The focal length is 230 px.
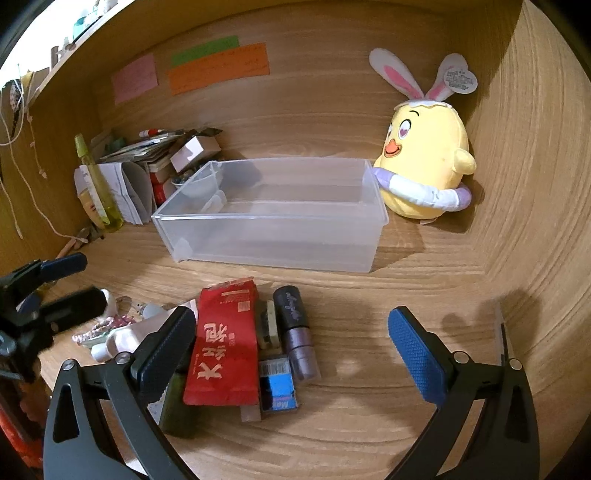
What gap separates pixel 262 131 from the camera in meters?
0.385

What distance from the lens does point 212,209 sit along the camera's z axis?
35.7cm

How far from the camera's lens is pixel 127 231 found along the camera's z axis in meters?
0.364

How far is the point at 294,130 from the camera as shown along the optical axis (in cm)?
37.6

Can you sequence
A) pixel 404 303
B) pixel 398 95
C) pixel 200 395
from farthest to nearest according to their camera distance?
1. pixel 398 95
2. pixel 404 303
3. pixel 200 395

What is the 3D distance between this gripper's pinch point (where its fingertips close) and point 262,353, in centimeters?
7.6

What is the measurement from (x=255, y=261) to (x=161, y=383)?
0.655ft

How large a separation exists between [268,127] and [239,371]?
387 millimetres

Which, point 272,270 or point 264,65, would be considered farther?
point 264,65

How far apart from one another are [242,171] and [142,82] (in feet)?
1.117

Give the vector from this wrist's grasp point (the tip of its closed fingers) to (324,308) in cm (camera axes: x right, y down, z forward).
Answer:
(3.2, 2.6, 8.8)

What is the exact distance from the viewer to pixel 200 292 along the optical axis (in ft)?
0.801

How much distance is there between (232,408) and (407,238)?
0.935 ft

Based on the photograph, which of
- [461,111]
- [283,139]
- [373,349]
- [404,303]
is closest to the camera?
[373,349]

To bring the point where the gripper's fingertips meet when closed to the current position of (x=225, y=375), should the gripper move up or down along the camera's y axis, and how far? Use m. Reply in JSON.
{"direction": "down", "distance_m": 0.056}

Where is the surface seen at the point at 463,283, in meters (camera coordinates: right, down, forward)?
(0.206, 0.046, 0.213)

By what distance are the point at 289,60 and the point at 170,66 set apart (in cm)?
24.2

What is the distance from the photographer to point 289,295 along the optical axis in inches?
7.92

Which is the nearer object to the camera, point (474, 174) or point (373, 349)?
point (373, 349)

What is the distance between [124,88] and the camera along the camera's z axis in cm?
32.4

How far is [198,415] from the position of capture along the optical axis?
0.140 metres

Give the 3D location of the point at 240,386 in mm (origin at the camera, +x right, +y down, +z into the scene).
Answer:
(-34, 95, 130)

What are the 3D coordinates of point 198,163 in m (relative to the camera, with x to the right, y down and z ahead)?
(-0.173, -0.154, 0.384)

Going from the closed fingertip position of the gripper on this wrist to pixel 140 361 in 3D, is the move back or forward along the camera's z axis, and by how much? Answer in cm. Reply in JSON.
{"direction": "back", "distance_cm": 6.8}

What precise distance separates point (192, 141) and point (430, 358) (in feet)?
1.382

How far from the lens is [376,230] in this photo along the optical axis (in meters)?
0.201

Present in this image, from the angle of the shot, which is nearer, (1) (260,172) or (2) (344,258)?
(2) (344,258)
